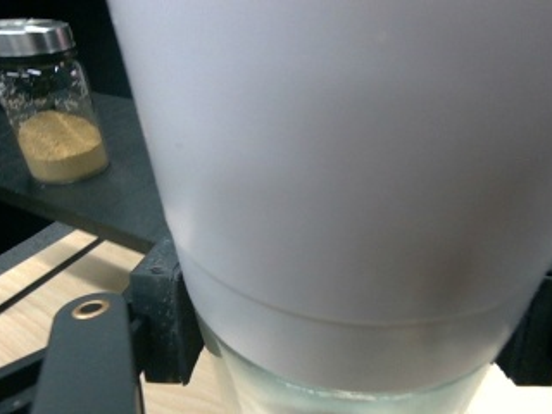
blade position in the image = Not visible.
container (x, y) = column 368, row 173
